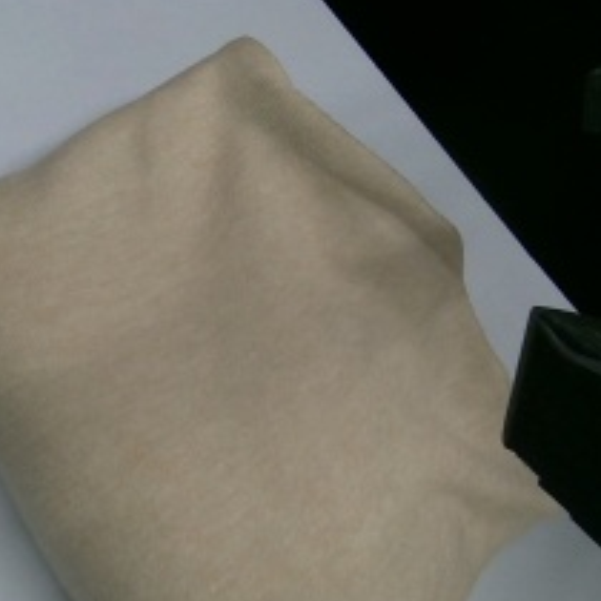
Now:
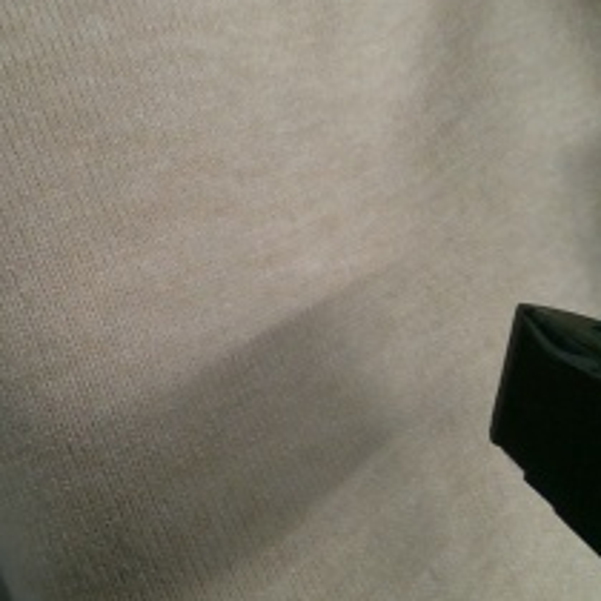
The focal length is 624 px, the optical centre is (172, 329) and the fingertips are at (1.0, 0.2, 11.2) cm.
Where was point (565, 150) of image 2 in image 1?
[297, 234]
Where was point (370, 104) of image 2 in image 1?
[176, 233]
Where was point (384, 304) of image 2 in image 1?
[192, 335]
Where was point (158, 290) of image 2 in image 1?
[63, 345]
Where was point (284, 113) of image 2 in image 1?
[125, 249]
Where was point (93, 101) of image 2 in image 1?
[23, 264]
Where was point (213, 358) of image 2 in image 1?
[94, 372]
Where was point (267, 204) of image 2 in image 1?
[118, 296]
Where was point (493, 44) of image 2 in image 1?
[246, 186]
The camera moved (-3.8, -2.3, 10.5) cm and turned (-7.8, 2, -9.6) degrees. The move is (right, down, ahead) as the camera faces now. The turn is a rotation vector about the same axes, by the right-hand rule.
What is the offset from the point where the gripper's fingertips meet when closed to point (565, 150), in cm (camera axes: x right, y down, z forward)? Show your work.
Same point in image 1: (297, 234)
Lens distortion: small
With the camera's turn undone = (297, 234) rotated by (7.8, -2, 9.6) degrees = (299, 167)
Disparity in x = 299 - 565 = -266 px
Pixels from centre = 299 - 172 = 127 px
Depth = (focal length · move right - pixels from centre · move ahead) / disparity = (624 · (-3.8) - 127 · 10.5) / (-266) = (-2371.2 - 1333.5) / (-266) = -3704.7 / (-266) = 13.9 cm
Right of the camera = (x - centre x) · depth / focal length = (565 - 172) · 13.9 / 624 = 8.8 cm
Down from the camera = (y - centre y) · depth / focal length = (150 - 329) · 13.9 / 624 = -4.0 cm
Offset = (right, down, depth) - fingertips = (8.8, -4.0, 13.9) - (1.0, 0.2, 11.2) = (7.8, -4.2, 2.7) cm
Is that point where the fingertips would close? no
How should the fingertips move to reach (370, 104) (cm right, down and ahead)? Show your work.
Same point in image 1: (176, 233)
Lens distortion: small
With the camera's turn undone = (176, 233) rotated by (7.8, -2, 9.6) degrees = (178, 144)
Disparity in x = 178 - 370 = -192 px
Pixels from centre = 178 - 172 = 6 px
Depth = (focal length · move right - pixels from centre · move ahead) / disparity = (624 · (-3.8) - 6 · 10.5) / (-192) = (-2371.2 - 63) / (-192) = -2434.2 / (-192) = 12.7 cm
Right of the camera = (x - centre x) · depth / focal length = (370 - 172) · 12.7 / 624 = 4.0 cm
Down from the camera = (y - centre y) · depth / focal length = (104 - 329) · 12.7 / 624 = -4.6 cm
Offset = (right, down, depth) - fingertips = (4.0, -4.6, 12.7) - (1.0, 0.2, 11.2) = (3.0, -4.8, 1.5) cm
Is that point where the fingertips would close? no
